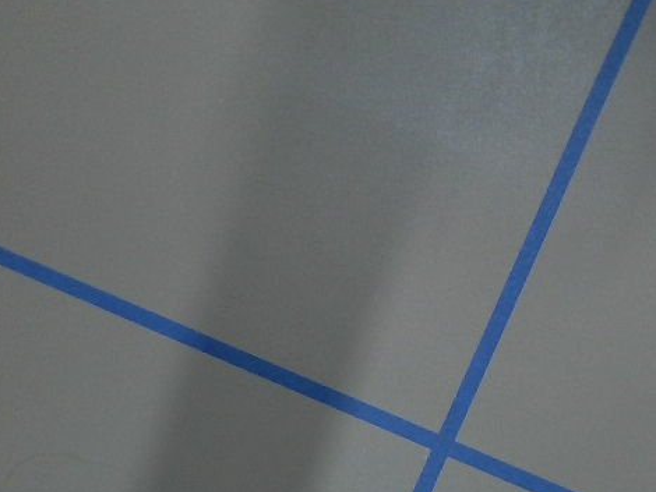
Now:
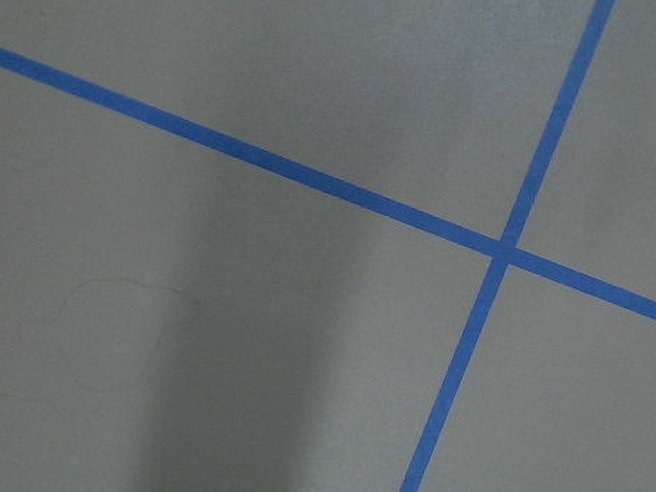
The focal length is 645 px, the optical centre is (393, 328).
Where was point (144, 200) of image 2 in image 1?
[91, 378]
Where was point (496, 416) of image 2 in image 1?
out of view
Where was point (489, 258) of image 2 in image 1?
[428, 450]
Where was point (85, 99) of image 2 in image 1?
[40, 278]
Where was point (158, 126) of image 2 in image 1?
[109, 307]
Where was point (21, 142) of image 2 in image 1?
out of view
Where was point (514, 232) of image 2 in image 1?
[453, 425]
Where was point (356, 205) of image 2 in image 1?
[299, 393]
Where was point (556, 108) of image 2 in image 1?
[499, 307]
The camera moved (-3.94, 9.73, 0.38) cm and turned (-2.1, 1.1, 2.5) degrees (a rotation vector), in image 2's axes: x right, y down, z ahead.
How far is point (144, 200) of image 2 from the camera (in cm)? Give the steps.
Same point in image 1: (91, 378)
Lens distortion: small
Corrected for the turn = (91, 378) rotated by (2.1, -1.1, -2.5) degrees = (79, 368)
Parallax in y = 368 - 200 = 168 px
Pixels from centre = 368 - 328 = 40 px
Depth = (focal length × move down - pixels from centre × move ahead) / parallax = (645 × 9.73 - 40 × 0.38) / 168 = (6275.85 - 15.2) / 168 = 6260.65 / 168 = 37.3 cm
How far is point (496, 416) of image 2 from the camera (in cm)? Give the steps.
Same point in image 1: out of view, so can't triangulate
Estimated depth ≈ 38.0 cm
